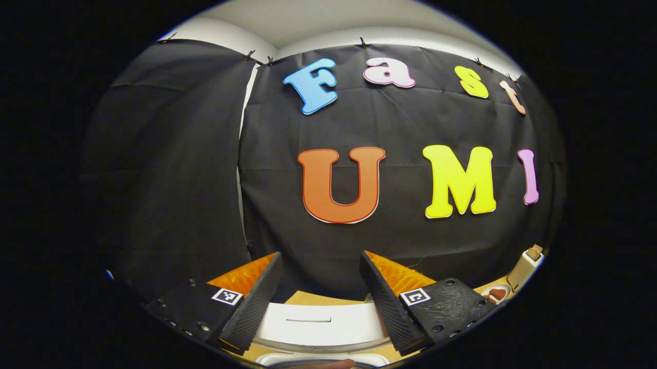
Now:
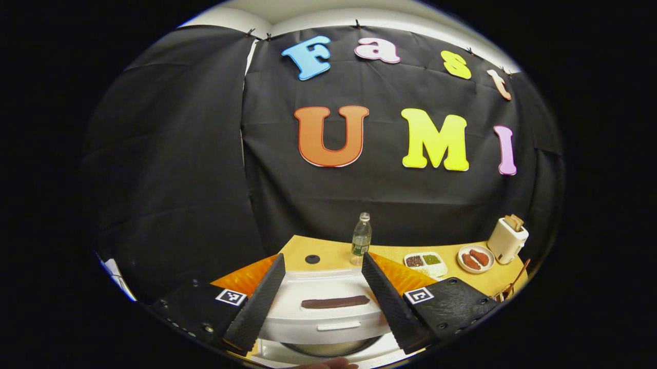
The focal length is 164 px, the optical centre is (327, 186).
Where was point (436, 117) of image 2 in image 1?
[461, 152]
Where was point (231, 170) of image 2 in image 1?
[227, 220]
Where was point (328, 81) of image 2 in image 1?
[336, 115]
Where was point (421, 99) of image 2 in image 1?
[444, 131]
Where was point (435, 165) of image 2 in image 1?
[461, 211]
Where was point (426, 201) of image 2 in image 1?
[450, 253]
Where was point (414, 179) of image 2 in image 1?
[438, 230]
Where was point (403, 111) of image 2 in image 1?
[425, 150]
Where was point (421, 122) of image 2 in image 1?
[446, 161]
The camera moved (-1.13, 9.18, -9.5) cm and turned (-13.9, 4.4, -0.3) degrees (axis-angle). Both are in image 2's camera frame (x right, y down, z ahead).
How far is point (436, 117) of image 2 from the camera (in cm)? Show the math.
Match in image 1: (461, 152)
Lens distortion: too large to triangulate
Depth: about 50.6 cm
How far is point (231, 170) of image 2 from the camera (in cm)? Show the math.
Match in image 1: (227, 220)
Lens distortion: too large to triangulate
Depth: about 61.4 cm
